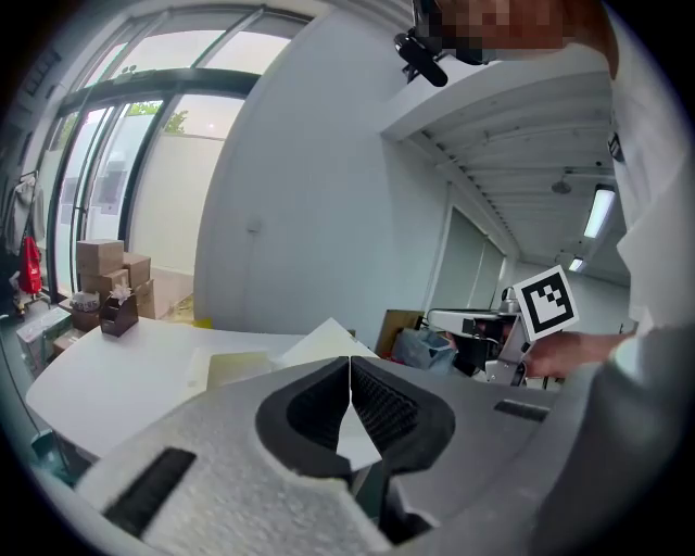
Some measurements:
Question: Estimate the camera's range to the surface at x=333, y=249. Round it.
Answer: approximately 128 centimetres

Question: Quick one: the surface at x=291, y=212 or the surface at x=400, y=216, which is farther out from the camera?
Answer: the surface at x=400, y=216

Question: In terms of distance to the camera, which is greater: the surface at x=452, y=278 or the surface at x=329, y=154?
Answer: the surface at x=452, y=278

Question: Relative to the camera, is the surface at x=479, y=242 farther off than the surface at x=379, y=171?
Answer: yep

Question: Report the point-to-point distance between the surface at x=291, y=212 and the surface at x=452, y=278. Round it.
Answer: approximately 226 centimetres

